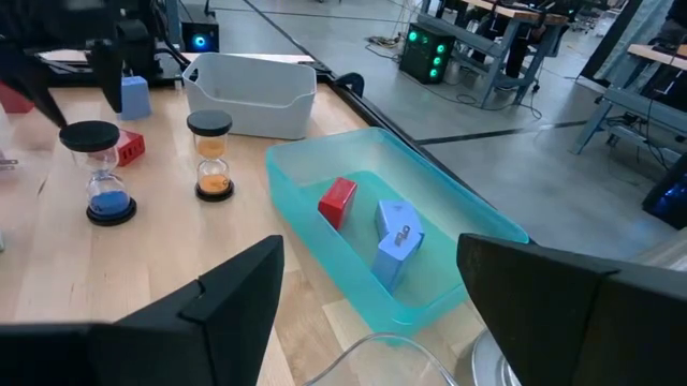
(1) Which way is the red block seen at x=335, y=205 from the fingertips, left or right, and how far?
Solution: Left 1.8 cm.
(2) In the direction the gripper is pointing, how far off is the red block seen at x=335, y=205?
A. 25.1 cm
B. 13.2 cm
Solution: A
